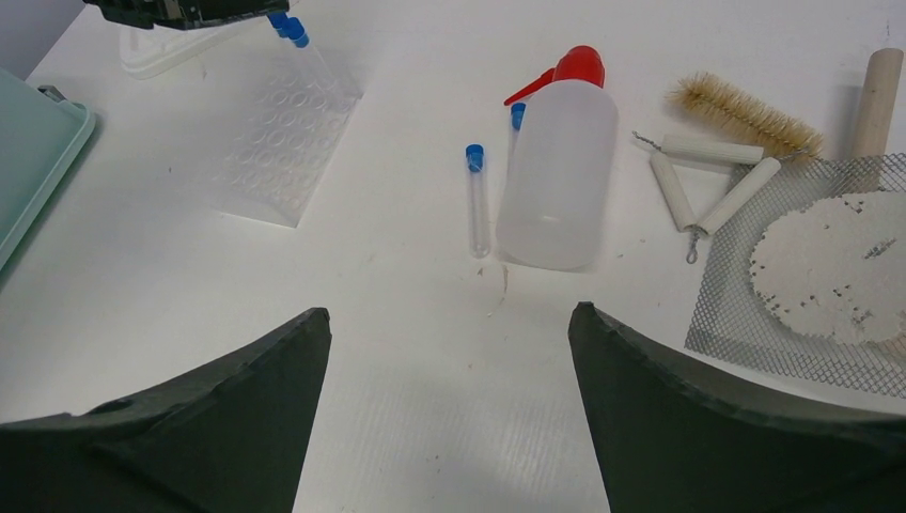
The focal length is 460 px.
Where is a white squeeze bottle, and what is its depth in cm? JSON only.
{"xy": [551, 208], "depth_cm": 24.4}
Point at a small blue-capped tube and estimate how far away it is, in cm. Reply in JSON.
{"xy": [278, 24], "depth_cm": 30.2}
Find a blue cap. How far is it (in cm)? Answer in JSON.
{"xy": [473, 150], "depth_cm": 32.3}
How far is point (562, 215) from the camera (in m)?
0.242
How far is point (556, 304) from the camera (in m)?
0.275
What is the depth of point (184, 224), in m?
0.374
